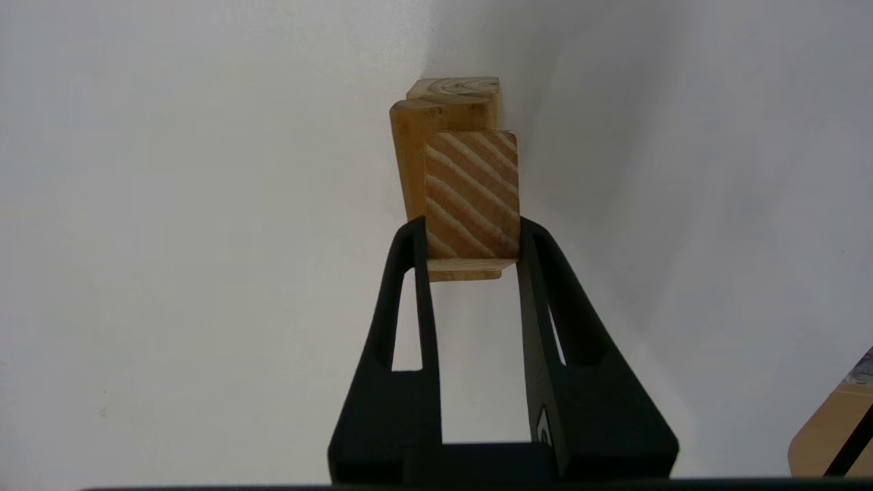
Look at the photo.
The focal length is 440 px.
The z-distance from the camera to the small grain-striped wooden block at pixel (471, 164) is 11.0 cm.
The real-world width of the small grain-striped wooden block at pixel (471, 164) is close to 2.4 cm.
